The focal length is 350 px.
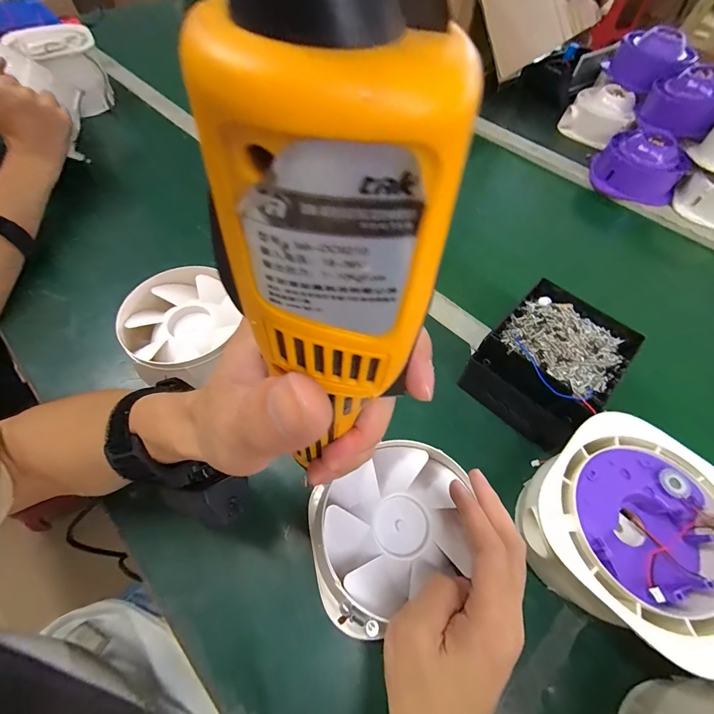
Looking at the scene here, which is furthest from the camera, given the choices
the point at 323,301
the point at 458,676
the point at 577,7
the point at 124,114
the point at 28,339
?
the point at 577,7

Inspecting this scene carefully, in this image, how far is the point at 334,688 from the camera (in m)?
0.27

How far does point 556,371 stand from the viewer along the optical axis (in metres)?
0.34

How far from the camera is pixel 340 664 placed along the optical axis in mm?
276

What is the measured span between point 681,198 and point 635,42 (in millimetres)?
339

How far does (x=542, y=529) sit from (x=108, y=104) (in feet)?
3.21

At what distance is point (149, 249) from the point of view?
19.36 inches

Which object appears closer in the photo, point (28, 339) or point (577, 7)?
point (28, 339)

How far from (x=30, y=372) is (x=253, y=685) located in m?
0.40

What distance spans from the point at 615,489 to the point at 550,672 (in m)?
0.15

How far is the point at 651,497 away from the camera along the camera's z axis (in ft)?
0.83

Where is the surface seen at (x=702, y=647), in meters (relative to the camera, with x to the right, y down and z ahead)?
(0.204, 0.171, 0.203)

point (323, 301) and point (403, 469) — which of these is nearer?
point (323, 301)

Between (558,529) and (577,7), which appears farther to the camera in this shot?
(577,7)

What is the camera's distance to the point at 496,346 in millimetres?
342

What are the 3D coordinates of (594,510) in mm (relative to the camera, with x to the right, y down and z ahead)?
(169, 109, 245)

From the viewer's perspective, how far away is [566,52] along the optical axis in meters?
0.74

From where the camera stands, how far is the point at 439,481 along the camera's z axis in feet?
0.87

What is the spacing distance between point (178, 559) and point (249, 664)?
9.9cm

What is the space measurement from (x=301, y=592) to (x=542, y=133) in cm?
97.2

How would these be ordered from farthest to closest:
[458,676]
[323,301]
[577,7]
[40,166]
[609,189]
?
1. [577,7]
2. [609,189]
3. [40,166]
4. [458,676]
5. [323,301]

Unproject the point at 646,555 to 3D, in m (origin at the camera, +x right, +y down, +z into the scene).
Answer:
(0.207, 0.142, 0.247)

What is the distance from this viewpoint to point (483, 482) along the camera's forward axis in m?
0.24
